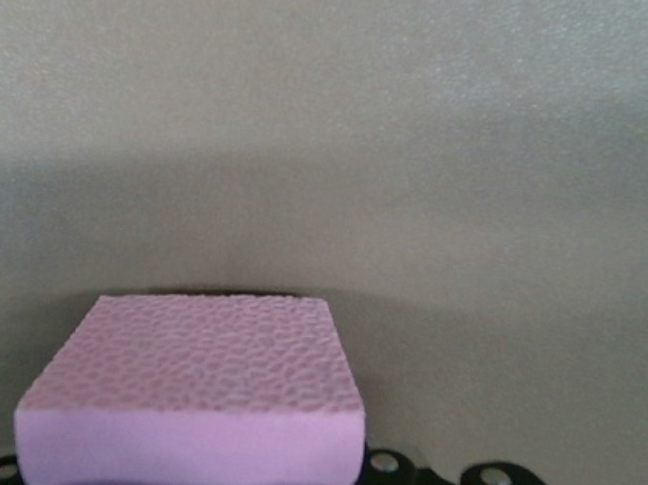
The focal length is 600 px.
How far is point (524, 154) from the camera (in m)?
0.161
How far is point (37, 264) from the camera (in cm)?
17.4
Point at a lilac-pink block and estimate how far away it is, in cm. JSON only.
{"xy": [171, 391], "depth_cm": 10.6}
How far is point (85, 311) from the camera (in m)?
0.174
